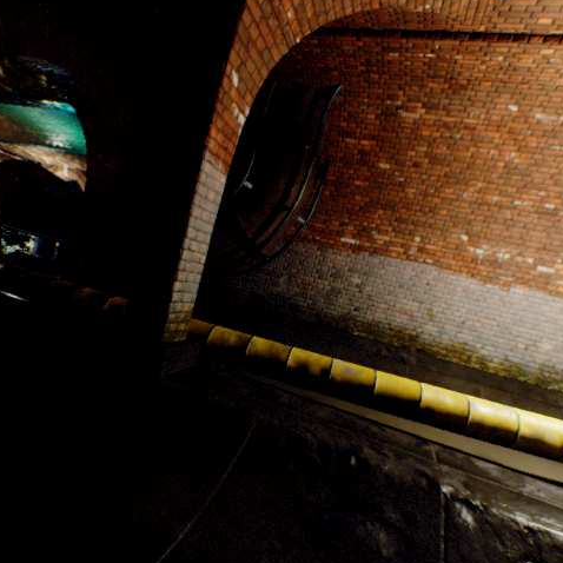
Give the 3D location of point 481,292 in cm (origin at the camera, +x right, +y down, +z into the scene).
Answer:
(362, 23, 701)

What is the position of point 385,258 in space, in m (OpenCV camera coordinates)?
(2.02, -0.42, 7.49)

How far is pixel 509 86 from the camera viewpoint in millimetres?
5571

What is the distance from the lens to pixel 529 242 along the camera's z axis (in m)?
6.79

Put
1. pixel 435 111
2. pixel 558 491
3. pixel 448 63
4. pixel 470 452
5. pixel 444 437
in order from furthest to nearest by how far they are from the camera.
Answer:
pixel 435 111, pixel 448 63, pixel 444 437, pixel 470 452, pixel 558 491

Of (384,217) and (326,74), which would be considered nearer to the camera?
(326,74)

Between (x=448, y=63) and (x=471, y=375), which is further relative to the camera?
(x=471, y=375)

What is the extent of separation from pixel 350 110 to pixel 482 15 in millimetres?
2488

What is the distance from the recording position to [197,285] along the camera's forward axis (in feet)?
11.4

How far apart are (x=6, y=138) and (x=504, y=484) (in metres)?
21.8

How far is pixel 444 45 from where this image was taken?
194 inches

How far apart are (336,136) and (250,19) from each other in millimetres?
4413

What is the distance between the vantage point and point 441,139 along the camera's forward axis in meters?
6.59

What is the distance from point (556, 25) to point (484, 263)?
11.9ft

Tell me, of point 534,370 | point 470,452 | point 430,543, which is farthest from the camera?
point 534,370

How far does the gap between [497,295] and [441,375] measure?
1.75m

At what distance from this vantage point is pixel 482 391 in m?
6.60

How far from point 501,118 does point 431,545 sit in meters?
6.13

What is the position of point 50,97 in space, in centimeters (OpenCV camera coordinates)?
(-611, -482, 1001)

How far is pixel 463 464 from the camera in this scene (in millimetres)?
2778

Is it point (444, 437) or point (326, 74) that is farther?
point (326, 74)

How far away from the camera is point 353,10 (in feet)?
12.7

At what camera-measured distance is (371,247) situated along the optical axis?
7.57 m
